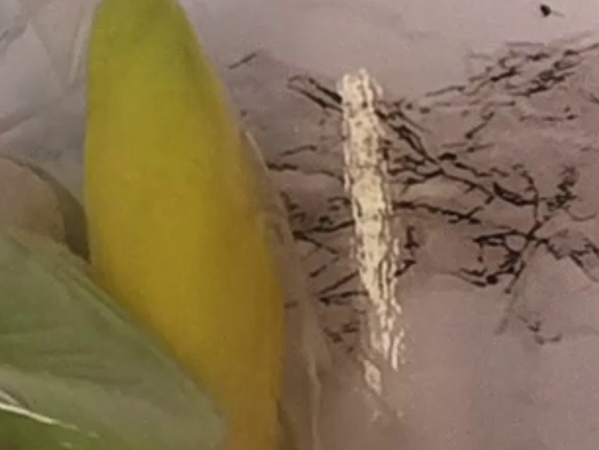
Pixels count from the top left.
How far away from the viewer does the spot at <325, 139> sit in millimeters? No need to be exact. Format: JSON
Answer:
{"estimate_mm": 176}
camera to the spot at <184, 300> longer than camera to the spot at <329, 196>? Format: JSON
Answer:
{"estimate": false}
Distance from camera to the spot at <433, 360> minus distance to the spot at <255, 269>: what is it in millimeters? No need to be exact. Format: JSON
Answer:
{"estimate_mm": 52}
From where this photo was taken, how far away is the spot at <457, 128> in millimeters? No need to be exact. Format: JSON
Answer:
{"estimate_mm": 169}
Depth of the spot at <470, 235> from the viewer in millimeters? No need to be exact. Format: JSON
Answer:
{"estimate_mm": 165}
Measure the straight-line distance from the spot at <325, 139> to the spot at <433, 360>. [millimeters] No need to be exact. Format: JSON
Answer:
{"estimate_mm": 63}
What's the 3D distance the spot at <457, 128> to the spot at <255, 269> in millimeters? No need to be exact. Format: JSON
Answer:
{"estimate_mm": 82}
